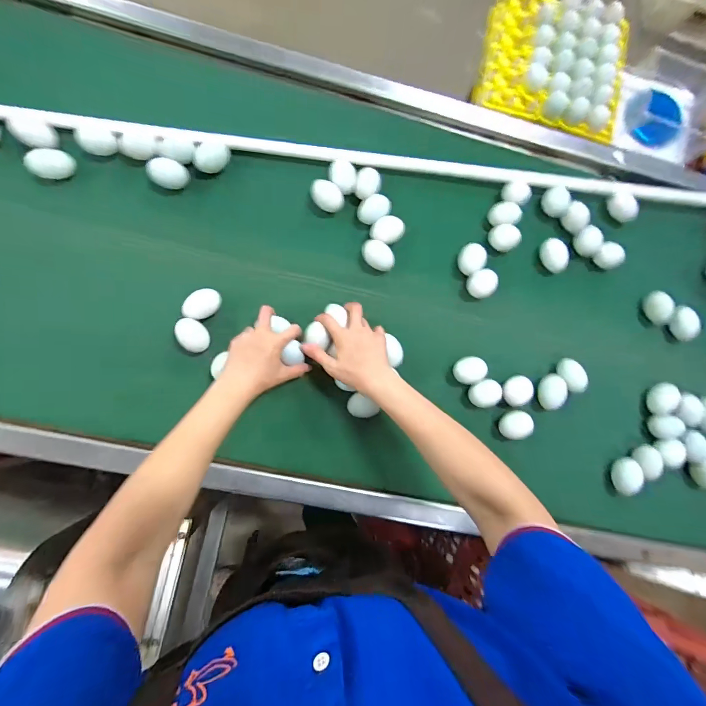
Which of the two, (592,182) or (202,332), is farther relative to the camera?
(592,182)

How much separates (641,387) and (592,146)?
48.0cm

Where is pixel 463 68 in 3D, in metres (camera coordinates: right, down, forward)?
(0.418, -1.082, 1.351)

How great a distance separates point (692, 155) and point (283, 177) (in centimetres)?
89.4

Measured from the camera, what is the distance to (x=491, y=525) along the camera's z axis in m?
0.40

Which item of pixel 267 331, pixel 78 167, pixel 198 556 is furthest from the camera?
pixel 198 556

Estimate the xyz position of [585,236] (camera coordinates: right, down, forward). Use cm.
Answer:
(43.6, -21.8, 66.5)

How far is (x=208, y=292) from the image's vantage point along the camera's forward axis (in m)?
0.57

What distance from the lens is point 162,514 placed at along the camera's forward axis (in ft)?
1.16

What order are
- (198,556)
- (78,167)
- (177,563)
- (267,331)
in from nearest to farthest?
(267,331), (78,167), (177,563), (198,556)

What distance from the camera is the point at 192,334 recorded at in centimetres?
56.5

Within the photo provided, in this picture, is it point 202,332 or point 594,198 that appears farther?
point 594,198

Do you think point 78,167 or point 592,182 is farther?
point 592,182

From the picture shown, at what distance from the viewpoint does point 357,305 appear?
22.49 inches

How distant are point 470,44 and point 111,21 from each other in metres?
1.21

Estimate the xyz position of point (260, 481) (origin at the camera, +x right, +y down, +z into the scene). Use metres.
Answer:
(-0.145, 0.201, 0.556)

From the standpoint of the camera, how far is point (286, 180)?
63.9 cm

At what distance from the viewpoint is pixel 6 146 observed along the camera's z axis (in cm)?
57.9

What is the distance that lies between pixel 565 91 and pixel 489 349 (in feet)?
1.75

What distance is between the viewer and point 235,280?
68.7 centimetres

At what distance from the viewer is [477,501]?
41.4cm

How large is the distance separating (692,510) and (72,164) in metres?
1.28

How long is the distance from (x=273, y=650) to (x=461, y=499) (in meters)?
0.27
